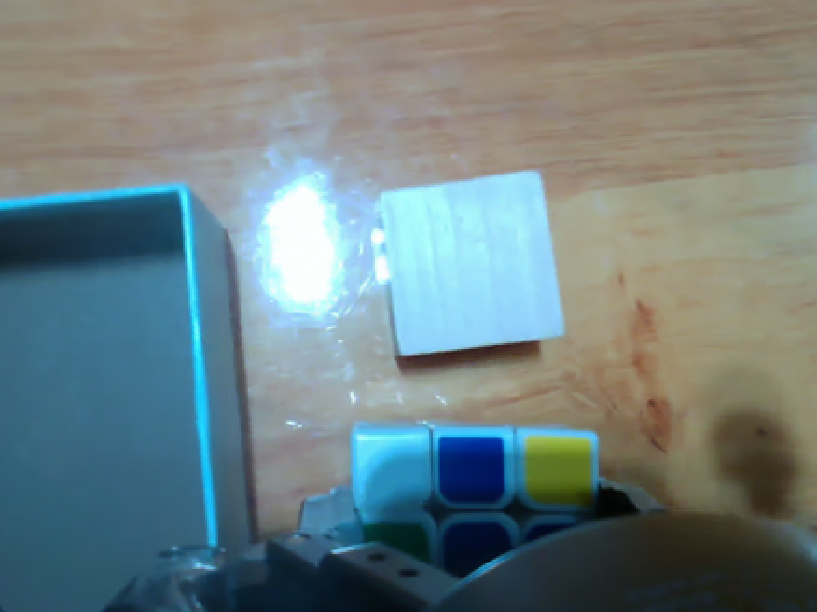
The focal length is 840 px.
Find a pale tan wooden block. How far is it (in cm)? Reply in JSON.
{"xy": [476, 292], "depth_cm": 24.7}
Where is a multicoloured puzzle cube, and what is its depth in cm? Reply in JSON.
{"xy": [467, 487], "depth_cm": 17.2}
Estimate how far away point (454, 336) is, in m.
0.246
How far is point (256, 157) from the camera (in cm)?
30.2
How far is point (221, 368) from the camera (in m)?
0.254
